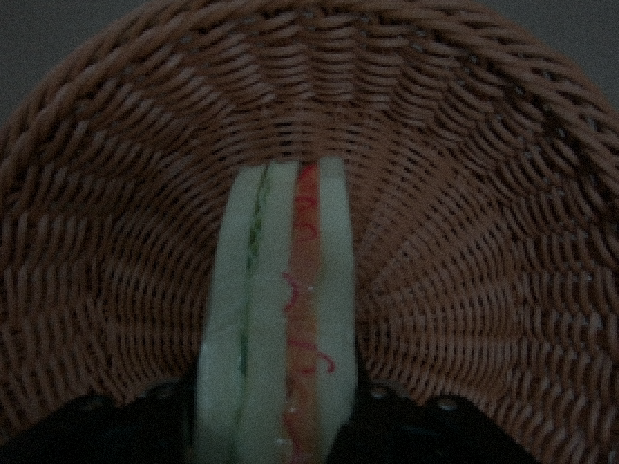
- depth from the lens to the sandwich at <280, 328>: 0.12m.
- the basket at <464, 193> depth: 0.18m.
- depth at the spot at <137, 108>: 0.15m.
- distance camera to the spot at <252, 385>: 0.11m.
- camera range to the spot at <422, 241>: 0.18m.
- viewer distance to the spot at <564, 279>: 0.17m.
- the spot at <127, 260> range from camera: 0.19m.
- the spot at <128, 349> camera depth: 0.19m.
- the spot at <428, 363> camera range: 0.19m.
